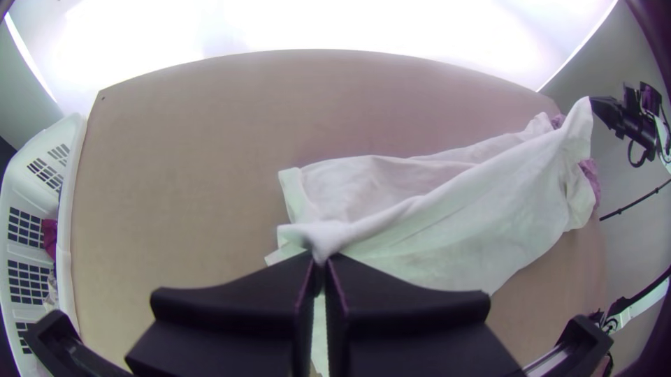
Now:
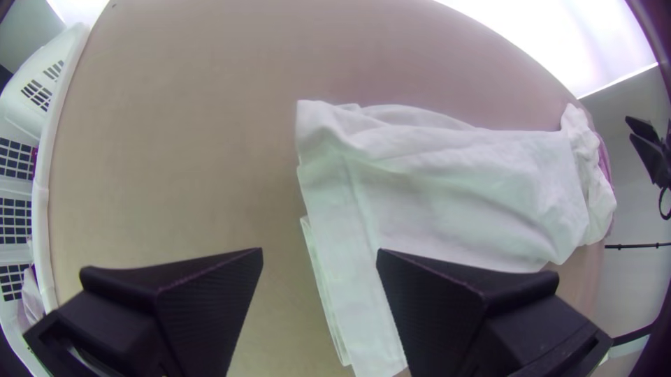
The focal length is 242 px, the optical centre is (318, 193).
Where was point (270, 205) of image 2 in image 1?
[243, 252]
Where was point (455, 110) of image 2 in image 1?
[387, 148]
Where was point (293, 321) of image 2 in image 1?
hidden
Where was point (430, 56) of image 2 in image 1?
[360, 107]
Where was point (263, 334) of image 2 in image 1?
hidden
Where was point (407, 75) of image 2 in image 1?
[339, 131]
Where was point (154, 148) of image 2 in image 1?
[155, 219]
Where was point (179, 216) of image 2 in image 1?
[180, 266]
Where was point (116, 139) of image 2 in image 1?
[125, 214]
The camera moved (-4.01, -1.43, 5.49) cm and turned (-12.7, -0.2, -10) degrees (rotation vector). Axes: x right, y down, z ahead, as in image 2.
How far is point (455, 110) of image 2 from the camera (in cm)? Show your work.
In image 1: (387, 148)
Lens distortion: too large to triangulate
Depth by eye ≈ 20.1 cm
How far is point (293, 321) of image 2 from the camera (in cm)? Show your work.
In image 1: hidden, so can't triangulate
Depth by eye ≈ 15.8 cm
